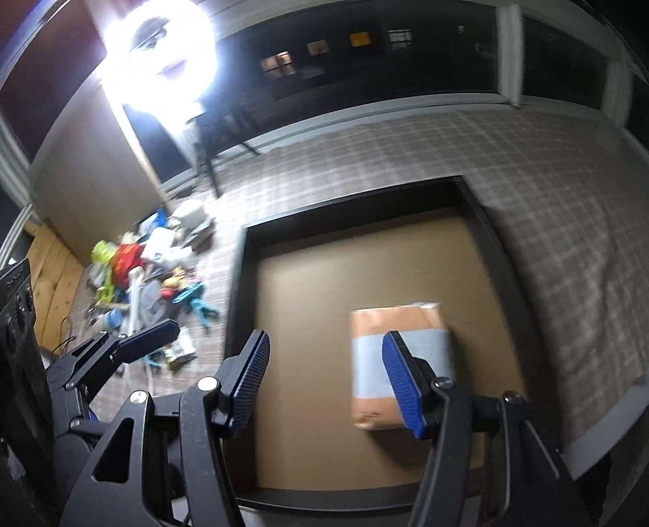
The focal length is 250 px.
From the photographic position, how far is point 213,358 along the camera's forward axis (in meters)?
0.29

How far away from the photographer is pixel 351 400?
22.6 centimetres

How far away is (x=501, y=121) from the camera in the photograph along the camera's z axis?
40.4cm

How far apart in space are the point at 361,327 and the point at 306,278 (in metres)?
0.12

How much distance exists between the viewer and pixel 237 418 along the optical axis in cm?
6.3

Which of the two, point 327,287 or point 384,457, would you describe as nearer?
point 384,457

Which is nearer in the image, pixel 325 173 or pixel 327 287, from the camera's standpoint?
pixel 327 287

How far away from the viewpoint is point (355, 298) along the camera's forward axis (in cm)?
28.4

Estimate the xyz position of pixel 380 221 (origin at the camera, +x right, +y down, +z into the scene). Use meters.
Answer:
(0.075, -0.067, 0.332)

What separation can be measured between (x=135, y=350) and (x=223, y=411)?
131mm

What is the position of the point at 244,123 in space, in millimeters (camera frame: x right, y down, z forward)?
(-201, -367, 524)

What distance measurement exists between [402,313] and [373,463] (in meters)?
0.15

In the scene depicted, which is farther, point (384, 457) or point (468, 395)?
point (384, 457)

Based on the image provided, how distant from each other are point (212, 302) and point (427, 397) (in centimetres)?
33.9

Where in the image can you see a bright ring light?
[159, 61]

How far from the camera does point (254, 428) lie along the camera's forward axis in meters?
0.23

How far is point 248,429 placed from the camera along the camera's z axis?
22.6cm

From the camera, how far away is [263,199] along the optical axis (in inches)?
17.16

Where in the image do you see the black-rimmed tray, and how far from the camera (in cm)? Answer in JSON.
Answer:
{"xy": [473, 211], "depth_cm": 25.4}
